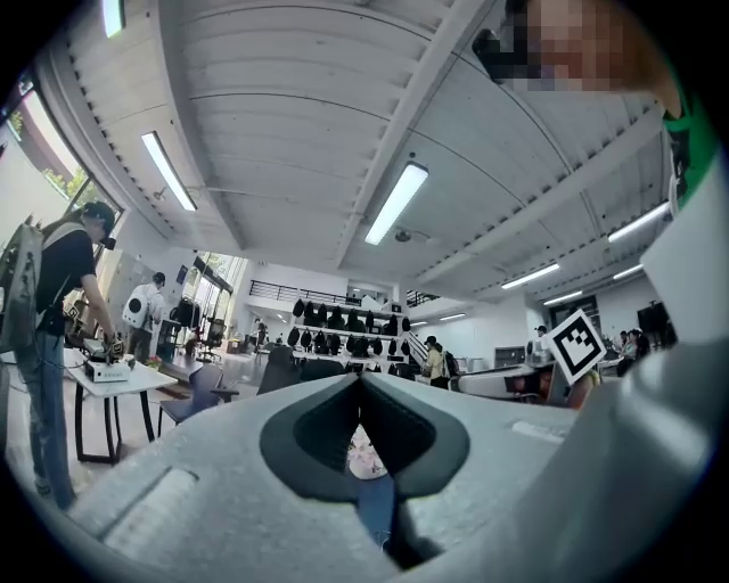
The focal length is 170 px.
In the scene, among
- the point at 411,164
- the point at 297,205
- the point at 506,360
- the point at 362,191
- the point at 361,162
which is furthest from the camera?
the point at 506,360

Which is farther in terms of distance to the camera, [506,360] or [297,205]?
[506,360]

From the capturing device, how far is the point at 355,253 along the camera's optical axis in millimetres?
3212

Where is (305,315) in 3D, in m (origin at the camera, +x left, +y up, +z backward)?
(0.867, -0.410, -2.554)

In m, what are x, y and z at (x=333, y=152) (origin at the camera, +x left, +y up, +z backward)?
(0.285, 1.349, -1.413)

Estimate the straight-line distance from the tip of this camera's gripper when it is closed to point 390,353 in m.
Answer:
2.961

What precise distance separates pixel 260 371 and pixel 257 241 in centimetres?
299.6

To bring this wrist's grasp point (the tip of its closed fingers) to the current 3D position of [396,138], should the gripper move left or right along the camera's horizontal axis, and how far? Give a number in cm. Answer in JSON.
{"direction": "right", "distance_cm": 26.8}

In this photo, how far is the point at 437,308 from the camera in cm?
493.9

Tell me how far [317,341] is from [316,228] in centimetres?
175.3

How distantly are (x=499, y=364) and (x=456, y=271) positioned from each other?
3.194 m

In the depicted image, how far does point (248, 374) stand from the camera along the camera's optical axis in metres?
3.265

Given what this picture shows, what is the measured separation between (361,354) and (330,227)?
2.089 m

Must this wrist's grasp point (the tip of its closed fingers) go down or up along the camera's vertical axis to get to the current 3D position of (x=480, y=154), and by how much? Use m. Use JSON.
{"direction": "up", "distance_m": 1.370}

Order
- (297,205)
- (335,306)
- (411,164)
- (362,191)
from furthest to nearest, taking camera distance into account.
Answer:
(335,306)
(297,205)
(362,191)
(411,164)

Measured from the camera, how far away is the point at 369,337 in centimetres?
278.3

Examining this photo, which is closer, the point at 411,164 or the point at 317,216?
the point at 411,164

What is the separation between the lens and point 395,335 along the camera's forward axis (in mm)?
3027

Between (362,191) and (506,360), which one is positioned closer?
(362,191)

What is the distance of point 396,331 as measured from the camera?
303.6 centimetres

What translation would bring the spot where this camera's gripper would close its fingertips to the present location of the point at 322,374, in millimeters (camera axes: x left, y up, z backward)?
(320, -619, -1156)

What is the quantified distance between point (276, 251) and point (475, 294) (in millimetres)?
5087

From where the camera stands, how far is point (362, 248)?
10.039 ft

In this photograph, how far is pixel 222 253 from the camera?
2925 mm

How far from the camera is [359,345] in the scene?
2682 millimetres

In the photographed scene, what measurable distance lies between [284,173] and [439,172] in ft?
5.570

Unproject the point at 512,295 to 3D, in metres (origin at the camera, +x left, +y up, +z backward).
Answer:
(-4.427, -0.182, -4.159)
